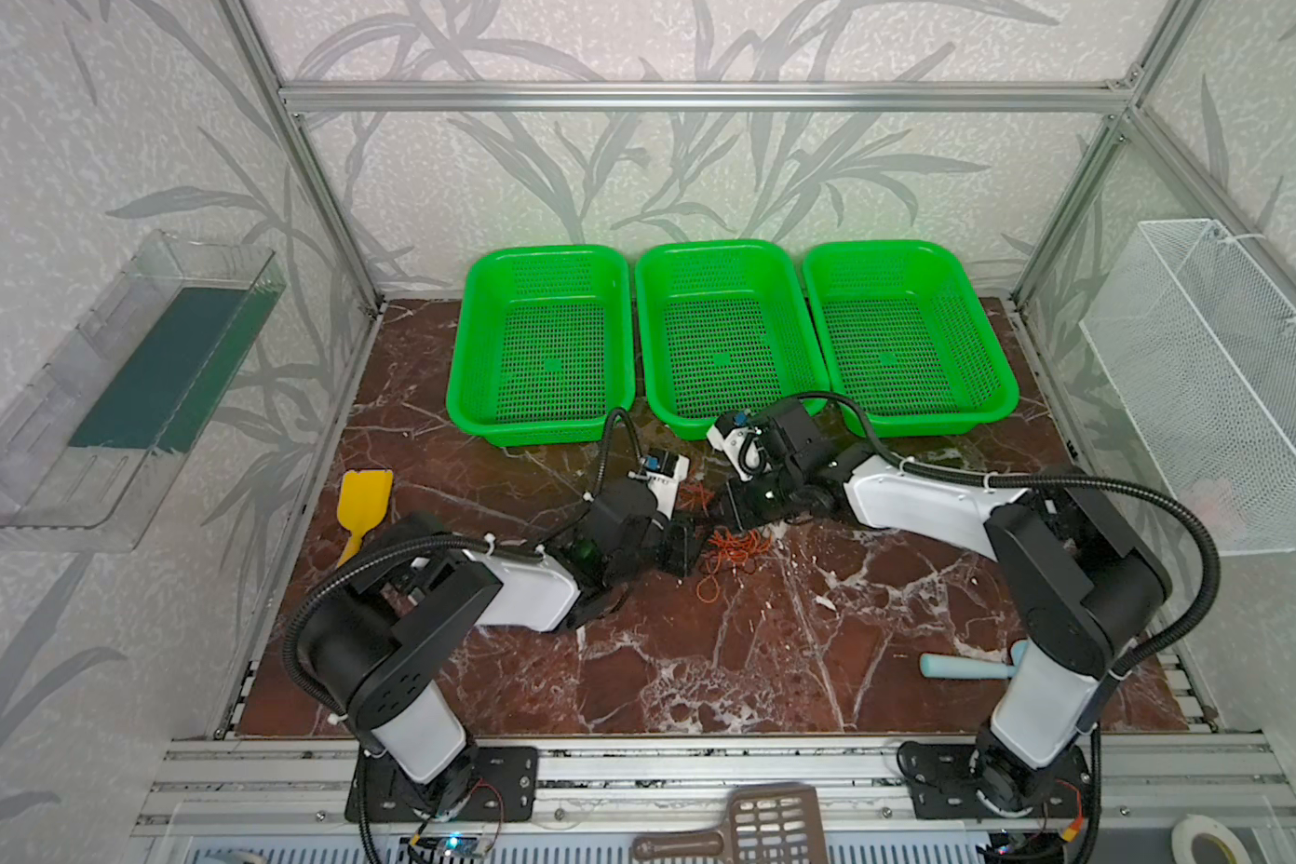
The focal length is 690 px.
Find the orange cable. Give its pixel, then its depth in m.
(763, 565), 0.920 m
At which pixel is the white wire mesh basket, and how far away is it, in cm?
(1282, 457), 61.7 cm
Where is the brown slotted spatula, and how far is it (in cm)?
(773, 838), 72.5 cm
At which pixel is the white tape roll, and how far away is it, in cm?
(1191, 826), 71.9 cm
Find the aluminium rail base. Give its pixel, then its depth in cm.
(1152, 786), 76.8 cm
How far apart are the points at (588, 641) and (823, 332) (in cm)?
55.6
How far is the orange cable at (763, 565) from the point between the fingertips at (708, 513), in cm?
10.3
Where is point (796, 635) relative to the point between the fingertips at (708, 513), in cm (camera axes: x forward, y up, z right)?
-5.5, -14.1, 10.8
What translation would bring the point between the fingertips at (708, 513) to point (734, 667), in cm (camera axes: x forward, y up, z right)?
-8.2, -16.9, 2.7
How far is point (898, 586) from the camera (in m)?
0.90
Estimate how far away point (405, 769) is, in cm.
60.9
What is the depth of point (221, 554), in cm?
87.5
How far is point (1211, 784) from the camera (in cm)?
76.8
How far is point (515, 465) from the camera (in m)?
1.02
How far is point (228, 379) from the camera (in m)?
0.71
